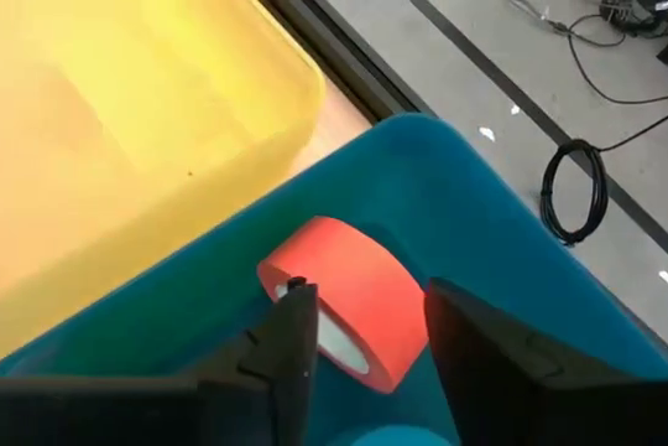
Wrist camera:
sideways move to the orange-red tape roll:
Left 0.006 m.
